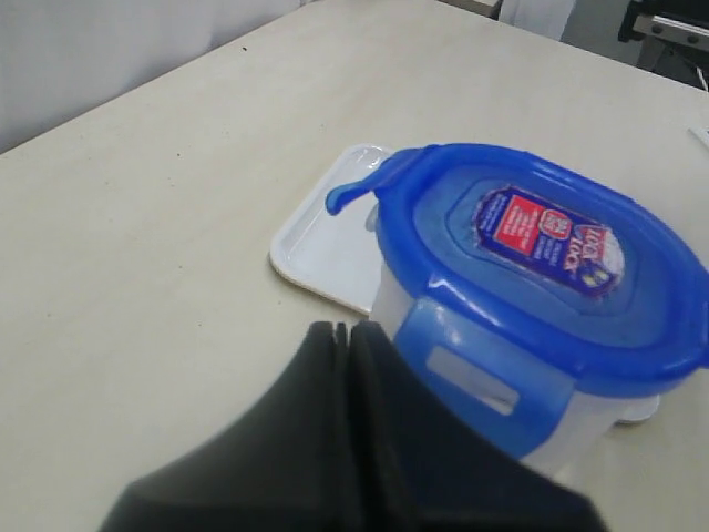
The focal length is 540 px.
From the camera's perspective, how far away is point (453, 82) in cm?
65.4

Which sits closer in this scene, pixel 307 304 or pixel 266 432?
pixel 266 432

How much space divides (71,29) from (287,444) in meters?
0.452

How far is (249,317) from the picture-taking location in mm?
325

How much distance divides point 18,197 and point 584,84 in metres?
0.661

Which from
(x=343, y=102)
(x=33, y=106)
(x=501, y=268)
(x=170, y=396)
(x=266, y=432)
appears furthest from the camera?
(x=343, y=102)

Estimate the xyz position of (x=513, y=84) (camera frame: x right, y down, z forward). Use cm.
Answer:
(20.0, -19.4, 68.1)

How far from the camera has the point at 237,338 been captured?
1.024 ft

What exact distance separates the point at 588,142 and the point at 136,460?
53.1cm

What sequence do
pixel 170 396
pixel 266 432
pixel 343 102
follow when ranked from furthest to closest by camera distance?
pixel 343 102 → pixel 170 396 → pixel 266 432

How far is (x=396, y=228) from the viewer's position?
0.415 feet

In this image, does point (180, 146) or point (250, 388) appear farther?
point (180, 146)

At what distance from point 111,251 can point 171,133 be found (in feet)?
0.487

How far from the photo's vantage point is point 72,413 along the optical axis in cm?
26.3

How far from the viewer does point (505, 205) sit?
0.472 feet

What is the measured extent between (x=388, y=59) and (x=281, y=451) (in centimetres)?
65.9

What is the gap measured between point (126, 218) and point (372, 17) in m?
0.543

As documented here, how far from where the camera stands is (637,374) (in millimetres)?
109

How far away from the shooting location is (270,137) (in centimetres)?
48.6

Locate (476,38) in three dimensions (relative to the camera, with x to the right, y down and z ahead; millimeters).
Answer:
(180, -294, 794)

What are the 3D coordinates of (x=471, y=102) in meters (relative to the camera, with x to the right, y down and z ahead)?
(0.134, -0.157, 0.618)

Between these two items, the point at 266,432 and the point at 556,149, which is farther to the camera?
the point at 556,149

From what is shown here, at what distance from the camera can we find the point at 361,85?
0.602 metres
